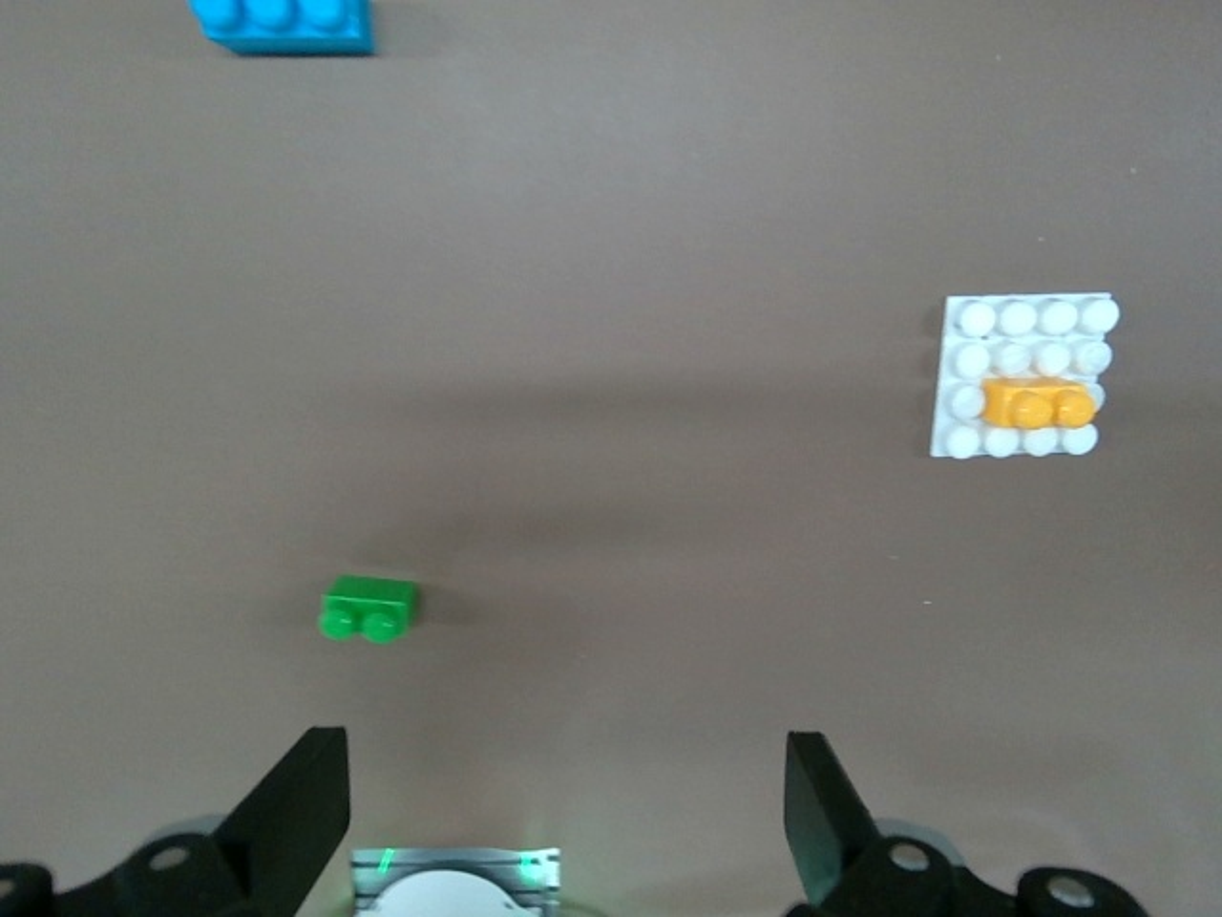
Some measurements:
Viewing this photo upside down, on which side of the green two-stud brick at 367,606 does the yellow block at 1016,402 appear: left or right?
Answer:
left
If a cursor moved straight across the picture from left to right, would it pass the yellow block at 1016,402 before the green two-stud brick at 367,606?
Answer:
no
